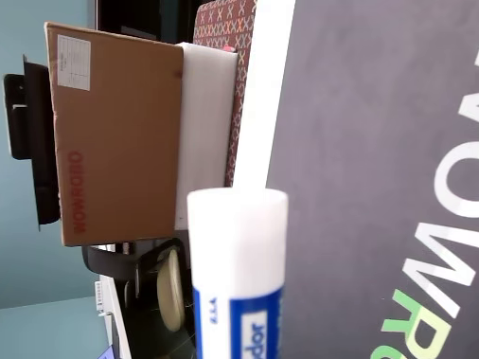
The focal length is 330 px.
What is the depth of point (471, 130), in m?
0.170
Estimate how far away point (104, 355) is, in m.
2.213
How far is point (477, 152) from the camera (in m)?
0.169
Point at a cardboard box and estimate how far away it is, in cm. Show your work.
Location: (114, 139)
Opposite edges: (113, 34), (130, 239)
Apparent span = sqrt((130 - 113)^2 + (239 - 34)^2) = 206 px
Real span: about 41.1 cm
Distance = focal length * real span / apparent span = 330 * 41.1 / 206 = 65.8 cm
